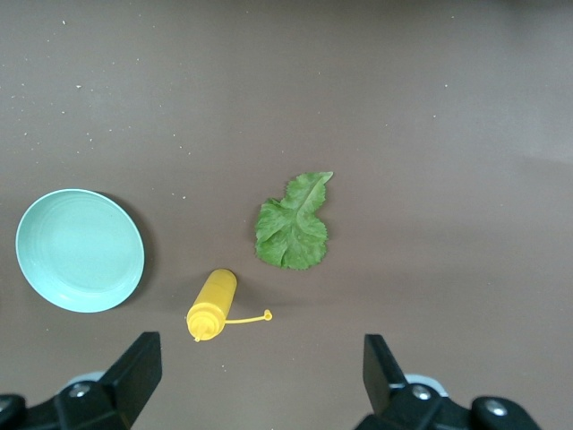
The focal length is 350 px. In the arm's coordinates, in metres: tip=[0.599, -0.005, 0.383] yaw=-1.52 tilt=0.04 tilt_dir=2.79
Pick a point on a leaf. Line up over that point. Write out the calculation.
Leaf: pixel (291, 235)
Where the gripper would land: (283, 218)
Offset right in the image ≈ 0.012 m
Offset up in the image ≈ -0.027 m
Image right, in the arm's axes = (cos(yaw), sin(yaw)) = (cos(-1.52), sin(-1.52)) = (0.051, -0.999)
Image up, in the arm's axes = (-sin(yaw), cos(yaw)) = (0.999, 0.051)
Move = offset right × image right + offset up × image up = 0.012 × (0.051, -0.999) + (-0.027) × (0.999, 0.051) = (-0.026, -0.013) m
Target = tip + move = (0.599, -0.005) + (-0.026, -0.013) = (0.573, -0.018) m
Length of the move = √((-0.026)² + (-0.013)²) = 0.029 m
Lined up to begin with (within 0.02 m)? 0.029 ≥ 0.02, so no
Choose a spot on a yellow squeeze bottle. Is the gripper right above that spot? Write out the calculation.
Yellow squeeze bottle: pixel (208, 313)
Where the gripper would land: (283, 218)
Offset right in the image ≈ -0.090 m
Offset up in the image ≈ -0.095 m
Image right, in the arm's axes = (cos(yaw), sin(yaw)) = (cos(-1.52), sin(-1.52)) = (0.051, -0.999)
Image up, in the arm's axes = (-sin(yaw), cos(yaw)) = (0.999, 0.051)
Move = offset right × image right + offset up × image up = -0.090 × (0.051, -0.999) + (-0.095) × (0.999, 0.051) = (-0.099, 0.085) m
Target = tip + move = (0.599, -0.005) + (-0.099, 0.085) = (0.500, 0.080) m
Length of the move = √((-0.099)² + 0.085²) = 0.130 m
Lined up (within 0.02 m)? 0.130 ≥ 0.02, so no
